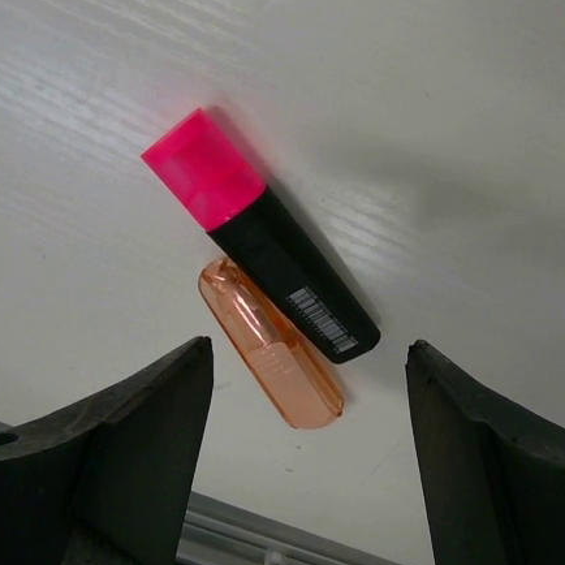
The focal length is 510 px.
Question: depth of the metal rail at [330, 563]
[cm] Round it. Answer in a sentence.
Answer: The range from the camera to the metal rail at [330, 563] is 30cm.

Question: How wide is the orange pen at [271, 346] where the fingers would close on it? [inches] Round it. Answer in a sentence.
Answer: The estimated width of the orange pen at [271, 346] is 1in.

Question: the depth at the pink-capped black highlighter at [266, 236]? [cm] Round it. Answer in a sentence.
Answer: Along the camera's viewing axis, the pink-capped black highlighter at [266, 236] is 17cm out.

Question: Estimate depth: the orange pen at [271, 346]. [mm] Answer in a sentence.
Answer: From where the picture was taken, the orange pen at [271, 346] is about 196mm away.

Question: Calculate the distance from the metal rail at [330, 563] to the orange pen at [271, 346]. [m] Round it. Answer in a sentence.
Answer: The real-world distance between the metal rail at [330, 563] and the orange pen at [271, 346] is approximately 0.18m.

